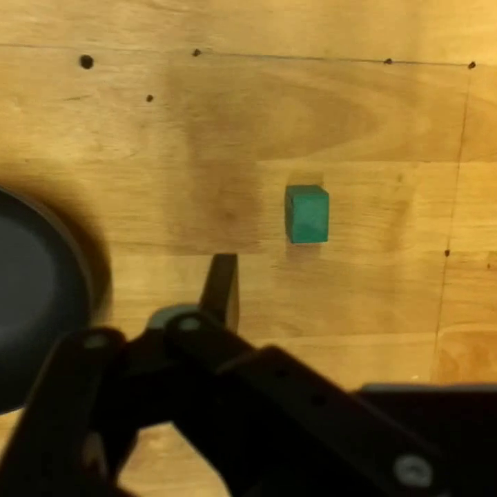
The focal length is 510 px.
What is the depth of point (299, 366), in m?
0.092
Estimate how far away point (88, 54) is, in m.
0.363
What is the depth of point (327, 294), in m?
0.428
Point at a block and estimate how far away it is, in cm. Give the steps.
Location: (307, 201)
Endpoints: (307, 185), (307, 243)
Span in the image = 243 − 185 = 58 px
Actual span ≈ 4.5 cm
Distance from the camera = focal length × actual span ÷ span in the image = 510 × 4.5 ÷ 58 = 39.6 cm
